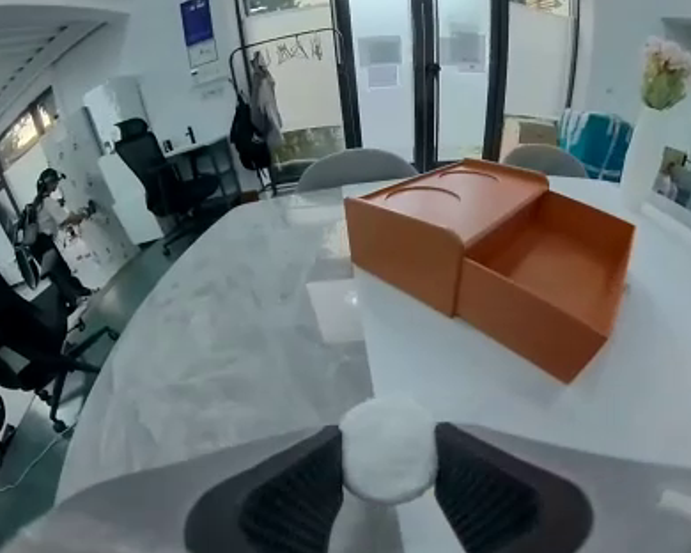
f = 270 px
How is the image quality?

The image is fairly soft, with strong wide-angle distortion.

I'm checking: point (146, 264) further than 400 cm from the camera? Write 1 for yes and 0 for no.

0

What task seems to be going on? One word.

Placing

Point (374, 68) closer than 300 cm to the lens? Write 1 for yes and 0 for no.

1

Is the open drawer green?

No, it's orange-brown.

